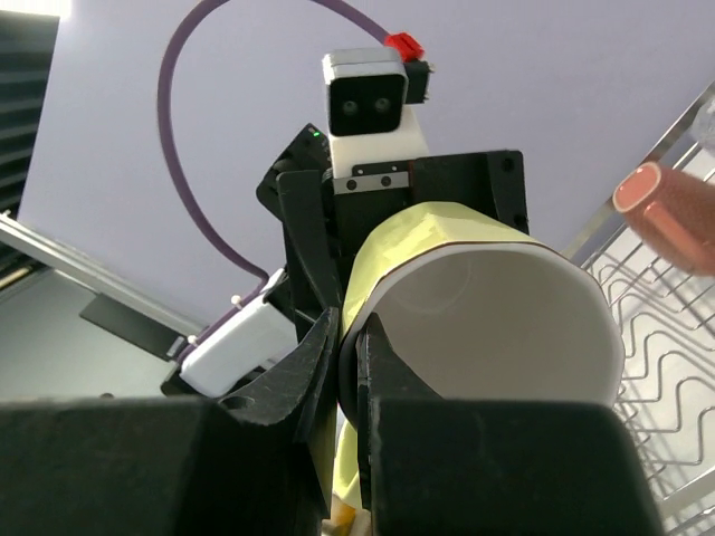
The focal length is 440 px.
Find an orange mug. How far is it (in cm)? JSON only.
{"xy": [666, 203], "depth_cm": 38.2}
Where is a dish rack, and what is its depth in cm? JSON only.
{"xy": [661, 306], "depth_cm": 47.7}
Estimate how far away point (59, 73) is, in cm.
67.0
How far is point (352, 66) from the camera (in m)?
0.221
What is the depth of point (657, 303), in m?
0.486
